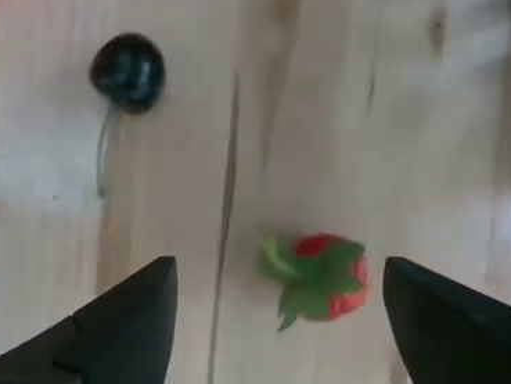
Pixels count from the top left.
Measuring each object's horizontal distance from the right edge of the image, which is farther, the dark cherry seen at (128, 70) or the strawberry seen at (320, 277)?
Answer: The dark cherry.
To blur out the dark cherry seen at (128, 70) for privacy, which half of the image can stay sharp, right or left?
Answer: Right.
